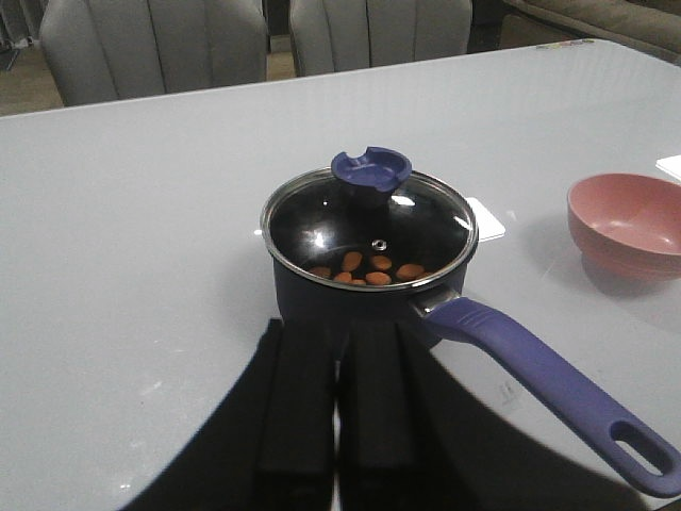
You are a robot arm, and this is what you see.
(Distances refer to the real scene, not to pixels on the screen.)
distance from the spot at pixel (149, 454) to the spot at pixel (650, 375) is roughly 365 millimeters
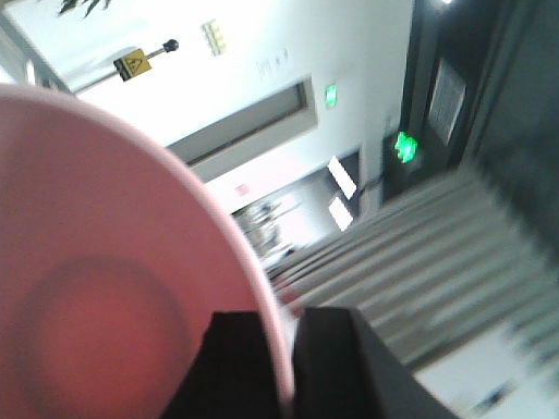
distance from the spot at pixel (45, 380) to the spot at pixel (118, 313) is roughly 27 millimeters
